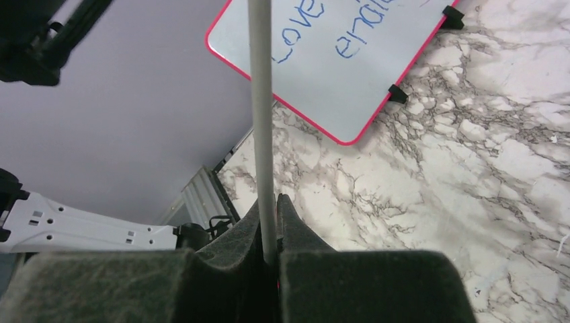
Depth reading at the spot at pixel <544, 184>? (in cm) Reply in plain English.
About 32 centimeters from the camera.

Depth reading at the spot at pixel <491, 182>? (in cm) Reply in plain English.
About 35 centimeters from the camera.

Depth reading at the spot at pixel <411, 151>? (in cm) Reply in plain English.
About 43 centimeters from the camera.

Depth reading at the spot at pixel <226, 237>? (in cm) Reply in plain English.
About 9 centimeters from the camera.

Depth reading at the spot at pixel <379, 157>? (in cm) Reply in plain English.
About 46 centimeters from the camera.

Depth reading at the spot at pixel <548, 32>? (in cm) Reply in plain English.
About 39 centimeters from the camera.

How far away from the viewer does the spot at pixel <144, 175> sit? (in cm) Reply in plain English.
I'd say 69 centimeters.

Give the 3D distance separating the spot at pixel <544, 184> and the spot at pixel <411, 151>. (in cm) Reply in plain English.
The distance is about 16 centimeters.

